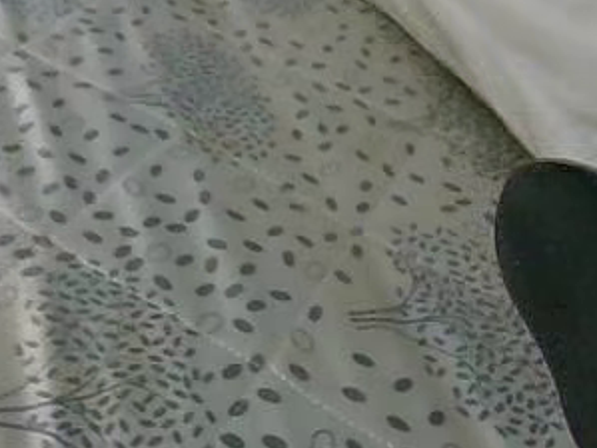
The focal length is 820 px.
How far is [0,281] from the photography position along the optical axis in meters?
0.310

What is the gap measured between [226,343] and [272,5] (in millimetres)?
261

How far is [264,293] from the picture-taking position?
13.36 inches

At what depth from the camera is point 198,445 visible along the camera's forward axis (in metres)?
0.288

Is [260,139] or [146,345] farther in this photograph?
[260,139]

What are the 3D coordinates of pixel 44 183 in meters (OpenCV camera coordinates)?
(-0.113, -0.018, 0.351)

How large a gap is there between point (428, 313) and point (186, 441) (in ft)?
0.400

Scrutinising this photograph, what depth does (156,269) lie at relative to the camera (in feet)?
1.096

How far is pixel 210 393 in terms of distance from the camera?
30.2 cm

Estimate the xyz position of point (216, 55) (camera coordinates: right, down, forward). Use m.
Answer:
(-0.046, -0.095, 0.451)

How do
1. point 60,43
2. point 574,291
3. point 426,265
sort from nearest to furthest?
1. point 574,291
2. point 426,265
3. point 60,43

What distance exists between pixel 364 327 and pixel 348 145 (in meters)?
0.115

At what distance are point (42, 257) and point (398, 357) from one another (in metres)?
0.148

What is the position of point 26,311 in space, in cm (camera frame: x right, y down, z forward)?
(-10.4, 3.3, 30.5)

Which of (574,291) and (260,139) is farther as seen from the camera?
(260,139)

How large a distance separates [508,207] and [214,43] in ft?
1.220

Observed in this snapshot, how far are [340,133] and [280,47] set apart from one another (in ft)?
0.259

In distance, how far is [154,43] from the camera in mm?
441

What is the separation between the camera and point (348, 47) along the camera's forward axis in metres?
0.489

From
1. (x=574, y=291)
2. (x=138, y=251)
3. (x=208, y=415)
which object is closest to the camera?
(x=574, y=291)

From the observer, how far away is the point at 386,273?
366mm

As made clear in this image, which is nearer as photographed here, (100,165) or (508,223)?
(508,223)

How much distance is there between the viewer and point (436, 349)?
0.344 meters
